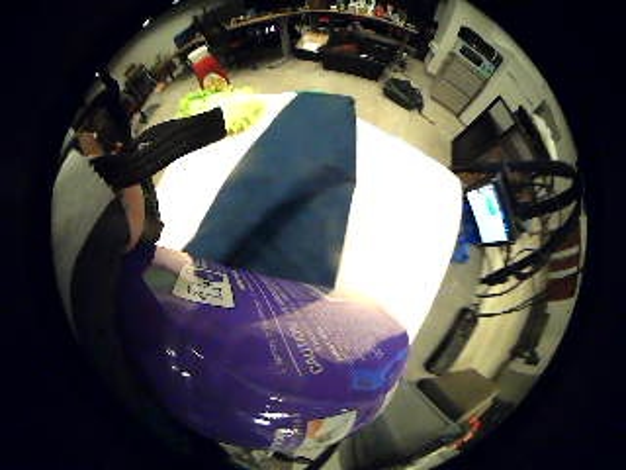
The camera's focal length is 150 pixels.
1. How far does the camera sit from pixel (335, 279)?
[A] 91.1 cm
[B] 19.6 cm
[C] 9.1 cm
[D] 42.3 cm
[B] 19.6 cm
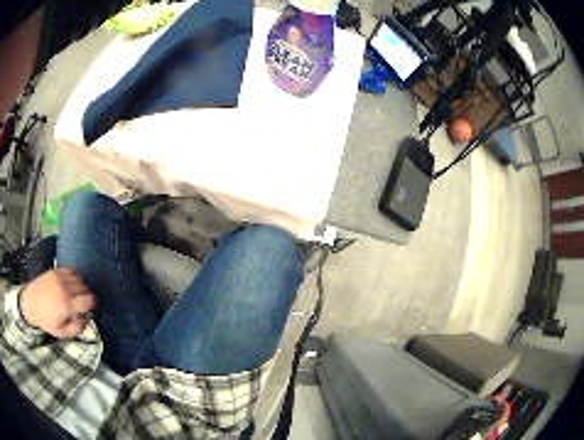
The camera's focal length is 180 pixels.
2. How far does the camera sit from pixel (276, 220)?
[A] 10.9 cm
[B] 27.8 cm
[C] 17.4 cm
[B] 27.8 cm
